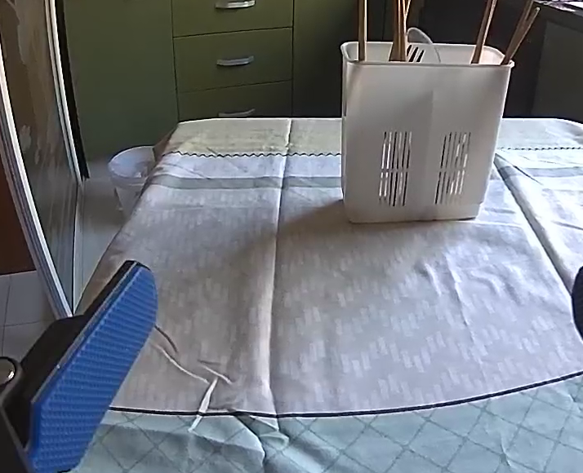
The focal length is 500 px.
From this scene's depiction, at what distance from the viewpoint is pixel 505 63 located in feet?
1.229

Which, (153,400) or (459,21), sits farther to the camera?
(459,21)

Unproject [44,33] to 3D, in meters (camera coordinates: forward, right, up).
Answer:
(1.329, -0.786, 0.572)

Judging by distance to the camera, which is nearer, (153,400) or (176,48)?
(153,400)

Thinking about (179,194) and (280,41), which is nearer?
(179,194)

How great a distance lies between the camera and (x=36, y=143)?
44.43 inches

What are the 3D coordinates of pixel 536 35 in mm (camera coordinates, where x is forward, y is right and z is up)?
(1143, 652, 520)

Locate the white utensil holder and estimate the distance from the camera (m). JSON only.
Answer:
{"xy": [425, 142], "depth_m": 0.412}

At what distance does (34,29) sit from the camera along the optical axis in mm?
1166

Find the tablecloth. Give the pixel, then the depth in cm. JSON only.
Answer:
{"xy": [384, 328], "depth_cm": 36.0}

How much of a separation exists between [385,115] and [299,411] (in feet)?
0.791

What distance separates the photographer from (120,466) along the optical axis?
26.6 centimetres

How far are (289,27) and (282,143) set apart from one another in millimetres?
1375

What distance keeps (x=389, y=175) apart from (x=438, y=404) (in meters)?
0.210

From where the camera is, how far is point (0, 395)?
0.239 feet

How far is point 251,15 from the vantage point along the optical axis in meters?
1.727

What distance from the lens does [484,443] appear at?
0.274m

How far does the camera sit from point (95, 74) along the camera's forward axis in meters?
1.676

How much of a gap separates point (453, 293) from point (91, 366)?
337 millimetres
